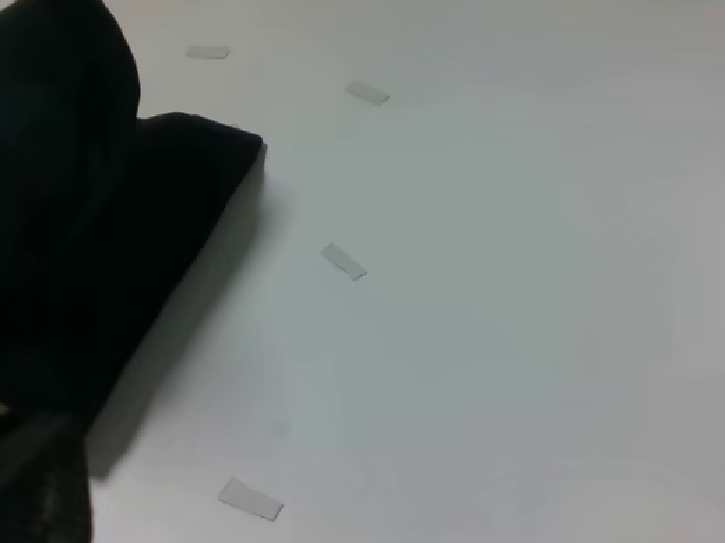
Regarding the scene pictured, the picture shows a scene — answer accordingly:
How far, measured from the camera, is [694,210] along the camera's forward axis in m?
0.487

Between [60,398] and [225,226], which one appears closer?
[60,398]

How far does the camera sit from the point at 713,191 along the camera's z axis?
49.3 centimetres

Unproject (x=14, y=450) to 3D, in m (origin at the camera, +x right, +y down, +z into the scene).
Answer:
(-0.040, 0.020, 0.100)

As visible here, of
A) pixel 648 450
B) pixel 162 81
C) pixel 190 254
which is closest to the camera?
pixel 648 450

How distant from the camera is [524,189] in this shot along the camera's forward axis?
50.9 cm

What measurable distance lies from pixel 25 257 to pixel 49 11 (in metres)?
0.128

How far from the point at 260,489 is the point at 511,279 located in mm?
175

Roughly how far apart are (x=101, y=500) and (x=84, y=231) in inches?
5.54

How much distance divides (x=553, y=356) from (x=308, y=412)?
12.9 centimetres

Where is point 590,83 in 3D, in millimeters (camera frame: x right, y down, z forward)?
(152, -126, 562)

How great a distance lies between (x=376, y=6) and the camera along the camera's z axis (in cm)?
63.7

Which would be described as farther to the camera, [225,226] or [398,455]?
[225,226]

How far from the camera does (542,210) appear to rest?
0.498 m

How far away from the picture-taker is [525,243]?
48.3cm

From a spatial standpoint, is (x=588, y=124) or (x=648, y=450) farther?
(x=588, y=124)

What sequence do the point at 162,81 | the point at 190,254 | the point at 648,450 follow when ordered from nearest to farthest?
the point at 648,450 < the point at 190,254 < the point at 162,81

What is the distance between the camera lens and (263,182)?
53.4 cm

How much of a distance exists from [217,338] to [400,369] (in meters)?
0.102

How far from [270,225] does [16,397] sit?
0.170 metres

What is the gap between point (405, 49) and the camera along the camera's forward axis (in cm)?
60.2

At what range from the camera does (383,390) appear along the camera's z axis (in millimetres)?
434

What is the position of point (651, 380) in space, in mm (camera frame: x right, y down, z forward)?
(144, 54, 422)
